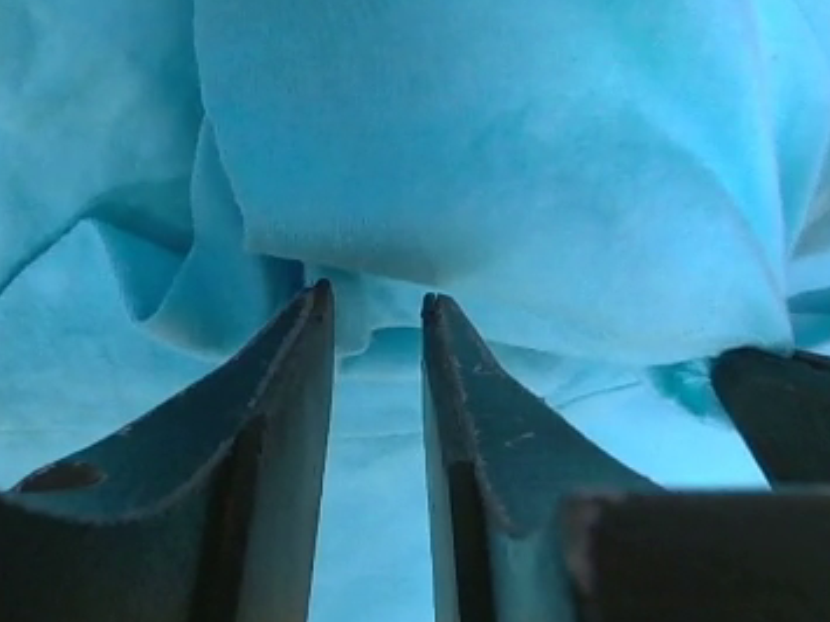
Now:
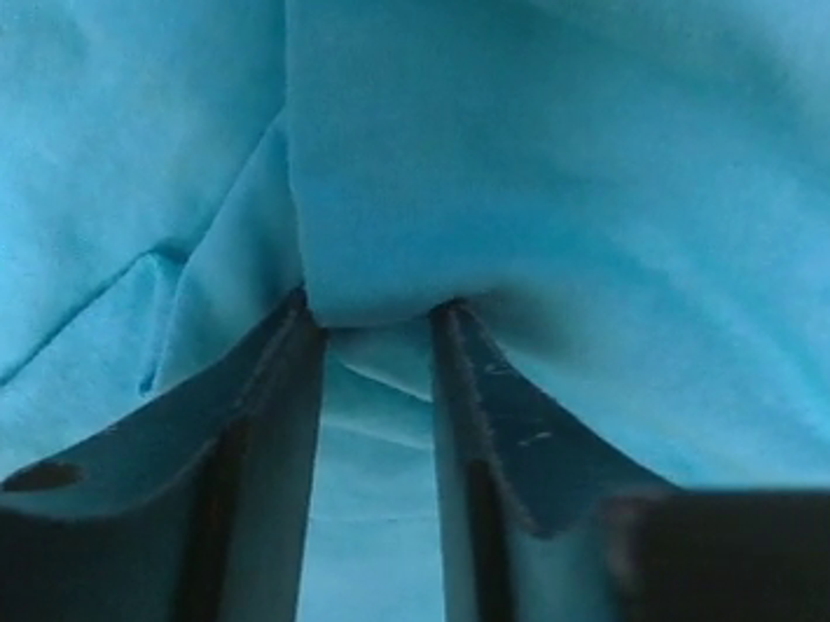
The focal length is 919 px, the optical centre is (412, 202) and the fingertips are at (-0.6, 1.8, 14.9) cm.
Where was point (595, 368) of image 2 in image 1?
[474, 262]
